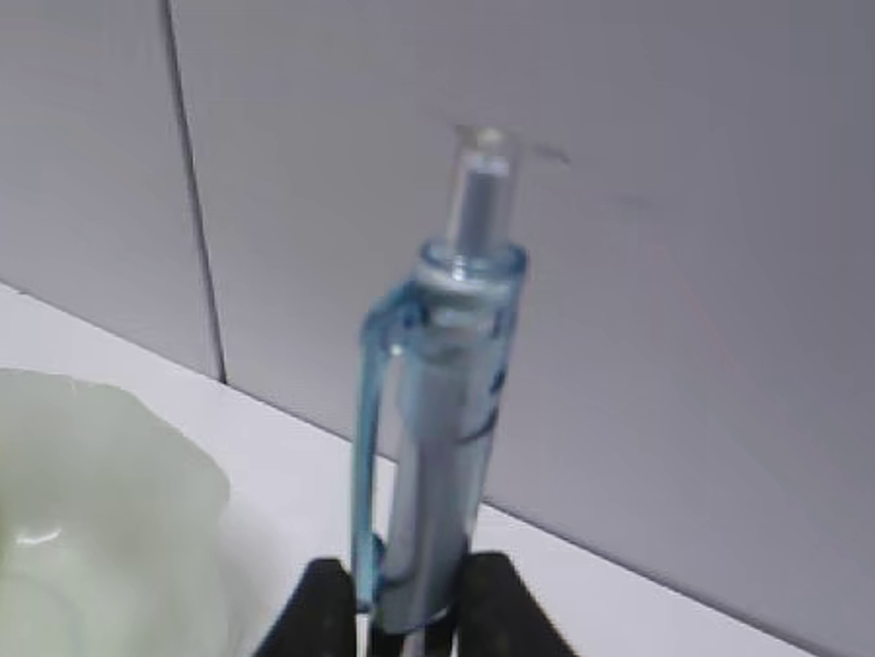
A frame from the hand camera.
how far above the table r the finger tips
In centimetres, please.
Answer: 18.6
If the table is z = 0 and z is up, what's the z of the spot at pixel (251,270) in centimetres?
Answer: 6.5
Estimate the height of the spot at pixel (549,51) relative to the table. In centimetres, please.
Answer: 18.1
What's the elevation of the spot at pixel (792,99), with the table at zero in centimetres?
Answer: 18.3
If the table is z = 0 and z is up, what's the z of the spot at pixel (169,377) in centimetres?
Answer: 0.0
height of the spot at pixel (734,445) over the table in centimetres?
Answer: 6.8
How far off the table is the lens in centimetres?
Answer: 28.5
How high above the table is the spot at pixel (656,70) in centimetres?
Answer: 18.3
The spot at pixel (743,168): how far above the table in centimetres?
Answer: 16.1
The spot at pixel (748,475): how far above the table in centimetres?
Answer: 5.8
